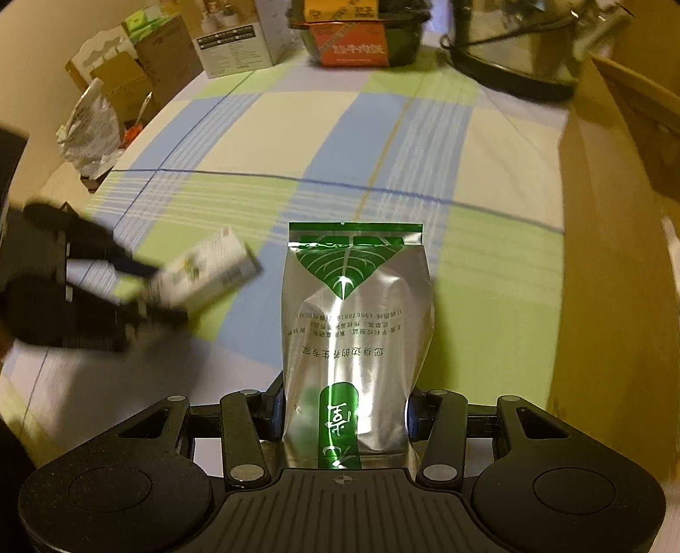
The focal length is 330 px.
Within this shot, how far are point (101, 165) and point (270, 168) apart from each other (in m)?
0.947

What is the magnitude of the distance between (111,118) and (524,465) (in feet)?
4.361

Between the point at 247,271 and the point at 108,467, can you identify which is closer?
the point at 108,467

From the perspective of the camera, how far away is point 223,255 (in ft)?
0.801

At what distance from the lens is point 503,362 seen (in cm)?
19.6

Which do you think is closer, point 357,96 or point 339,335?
point 339,335

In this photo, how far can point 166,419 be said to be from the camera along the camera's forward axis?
7.3 cm

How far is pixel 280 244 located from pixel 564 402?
0.793ft

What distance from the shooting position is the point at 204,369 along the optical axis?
0.739 ft

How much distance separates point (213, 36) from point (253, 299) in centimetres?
47.8

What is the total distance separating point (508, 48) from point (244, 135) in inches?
13.89

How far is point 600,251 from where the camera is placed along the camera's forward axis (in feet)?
0.491

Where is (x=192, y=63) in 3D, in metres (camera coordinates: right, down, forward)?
(-0.612, -0.902, 1.059)

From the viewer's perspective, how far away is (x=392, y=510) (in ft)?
0.149

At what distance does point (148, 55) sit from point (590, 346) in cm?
133.2

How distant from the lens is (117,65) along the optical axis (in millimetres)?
771

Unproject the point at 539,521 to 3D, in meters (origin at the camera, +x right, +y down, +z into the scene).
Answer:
(0.034, 0.040, 0.036)

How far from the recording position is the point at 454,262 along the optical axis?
9.48 inches

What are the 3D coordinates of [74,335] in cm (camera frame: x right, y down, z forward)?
(-14.6, 2.9, 13.4)

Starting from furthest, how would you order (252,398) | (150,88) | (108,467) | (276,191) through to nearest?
(150,88) → (276,191) → (252,398) → (108,467)

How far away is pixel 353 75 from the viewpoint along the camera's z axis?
1.358 ft

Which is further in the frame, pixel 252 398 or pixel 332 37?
pixel 332 37

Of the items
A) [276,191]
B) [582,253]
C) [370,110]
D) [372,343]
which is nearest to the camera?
[372,343]
